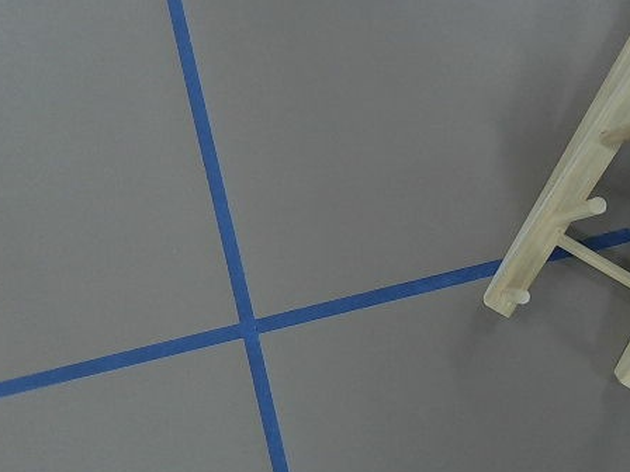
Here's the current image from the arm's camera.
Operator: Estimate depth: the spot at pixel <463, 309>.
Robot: 0.440 metres
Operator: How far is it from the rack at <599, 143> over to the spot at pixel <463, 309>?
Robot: 0.140 metres
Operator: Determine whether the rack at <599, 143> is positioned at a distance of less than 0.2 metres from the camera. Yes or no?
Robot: no
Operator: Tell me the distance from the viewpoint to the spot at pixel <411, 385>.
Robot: 0.441 metres
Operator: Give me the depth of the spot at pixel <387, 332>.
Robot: 0.443 metres
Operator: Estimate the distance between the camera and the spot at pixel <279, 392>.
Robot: 0.448 metres
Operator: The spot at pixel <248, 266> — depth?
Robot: 0.451 metres
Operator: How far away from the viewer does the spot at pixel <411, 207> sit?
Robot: 0.444 metres
